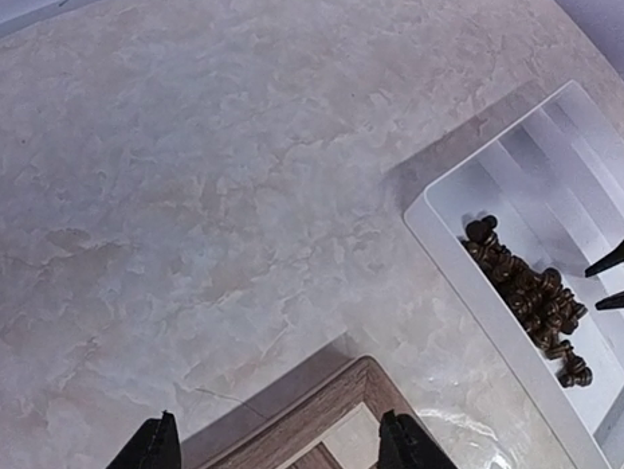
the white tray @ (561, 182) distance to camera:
15 inches.
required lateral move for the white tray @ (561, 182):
Right.
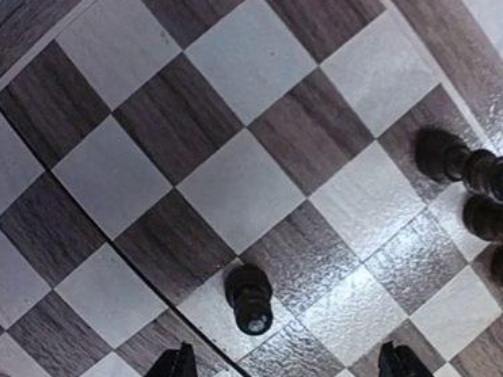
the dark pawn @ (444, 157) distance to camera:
6 inches.
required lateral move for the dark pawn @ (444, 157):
Right.
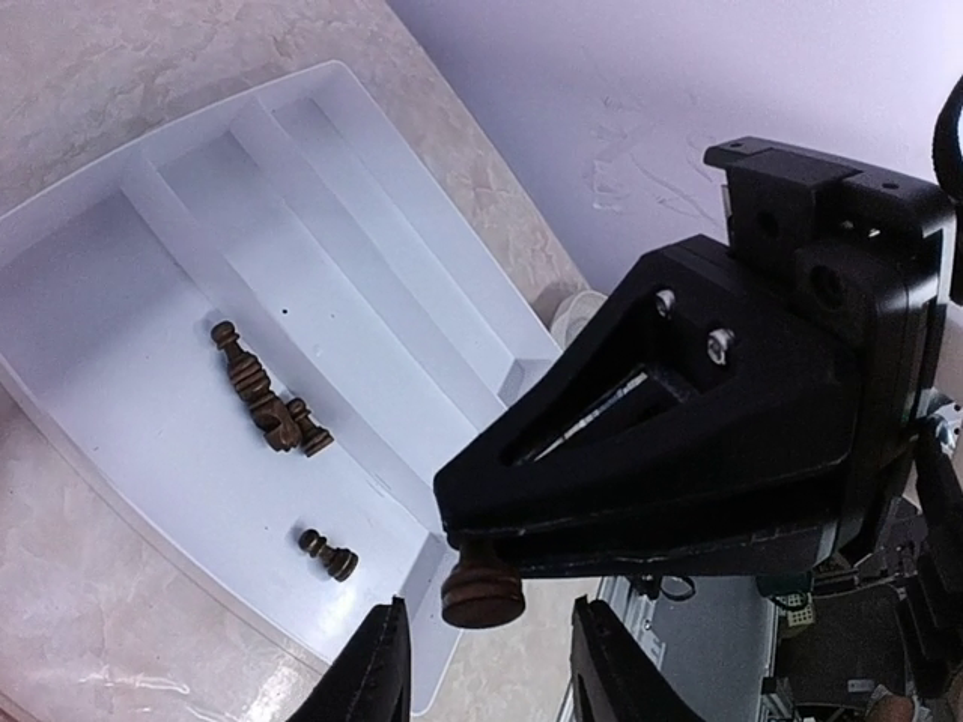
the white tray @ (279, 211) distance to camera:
11 inches.
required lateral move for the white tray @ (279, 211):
Left.
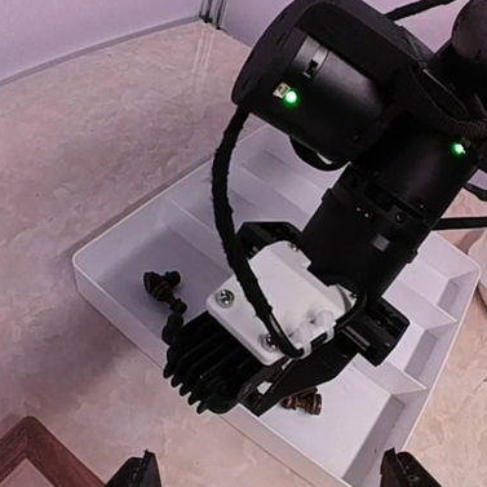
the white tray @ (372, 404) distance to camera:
13 inches.
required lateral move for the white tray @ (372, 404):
Right.
